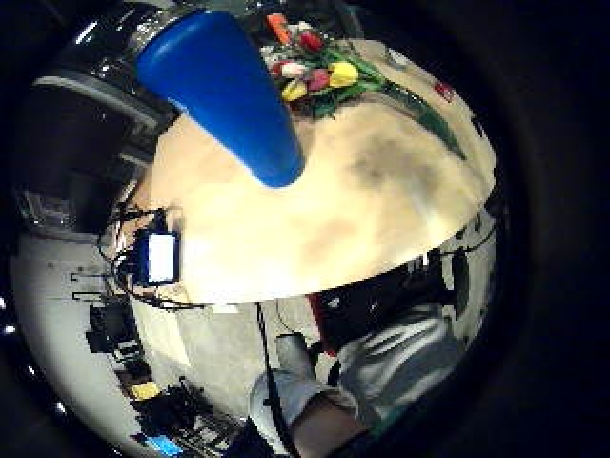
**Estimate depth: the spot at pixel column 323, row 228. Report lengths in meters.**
About 0.219 m.

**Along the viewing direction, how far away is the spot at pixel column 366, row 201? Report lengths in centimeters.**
About 18.6 cm.

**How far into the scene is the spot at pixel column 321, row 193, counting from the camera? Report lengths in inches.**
About 8.7 in.

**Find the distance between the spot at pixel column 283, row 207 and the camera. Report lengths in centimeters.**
About 25.1 cm.

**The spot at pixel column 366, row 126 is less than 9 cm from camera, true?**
No.

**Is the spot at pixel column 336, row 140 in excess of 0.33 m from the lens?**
No.

